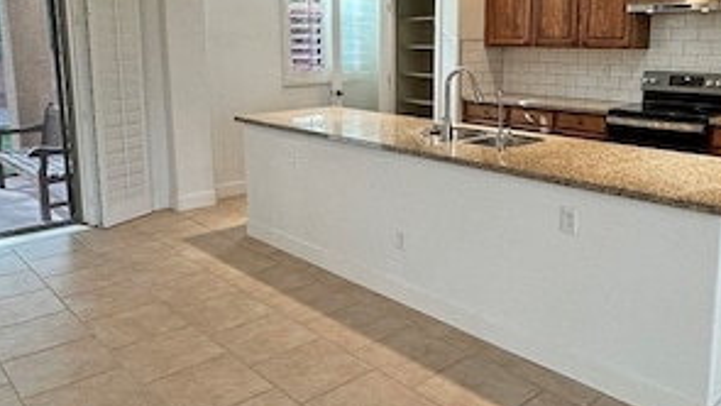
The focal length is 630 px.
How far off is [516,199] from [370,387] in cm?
100

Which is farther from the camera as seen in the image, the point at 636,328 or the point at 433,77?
the point at 433,77

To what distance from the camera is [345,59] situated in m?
6.00

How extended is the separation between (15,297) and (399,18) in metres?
4.15

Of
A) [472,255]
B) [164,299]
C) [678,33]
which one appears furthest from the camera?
[678,33]

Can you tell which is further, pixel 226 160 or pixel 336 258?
pixel 226 160

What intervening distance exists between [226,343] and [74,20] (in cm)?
288

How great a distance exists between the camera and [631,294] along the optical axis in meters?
2.39

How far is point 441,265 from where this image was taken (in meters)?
3.17

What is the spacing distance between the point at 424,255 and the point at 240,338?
980 mm

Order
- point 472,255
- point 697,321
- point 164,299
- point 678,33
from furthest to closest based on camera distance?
point 678,33 → point 164,299 → point 472,255 → point 697,321

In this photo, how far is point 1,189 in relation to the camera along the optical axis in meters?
5.93

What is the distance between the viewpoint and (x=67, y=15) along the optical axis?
4.59 meters

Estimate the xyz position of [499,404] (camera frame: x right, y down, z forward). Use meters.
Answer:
(0.56, 0.78, 2.52)

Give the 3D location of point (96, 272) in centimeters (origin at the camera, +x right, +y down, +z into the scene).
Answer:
(-159, 40, 403)

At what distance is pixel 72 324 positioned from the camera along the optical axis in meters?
3.34

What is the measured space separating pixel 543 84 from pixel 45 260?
13.8ft

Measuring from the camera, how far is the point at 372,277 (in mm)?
3609

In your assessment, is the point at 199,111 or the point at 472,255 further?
the point at 199,111

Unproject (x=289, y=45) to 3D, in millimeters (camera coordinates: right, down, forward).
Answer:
(-638, -1492, 5789)

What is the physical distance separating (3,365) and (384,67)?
4.12 meters

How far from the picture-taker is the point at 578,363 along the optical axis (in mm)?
2630

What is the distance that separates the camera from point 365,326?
3.20m
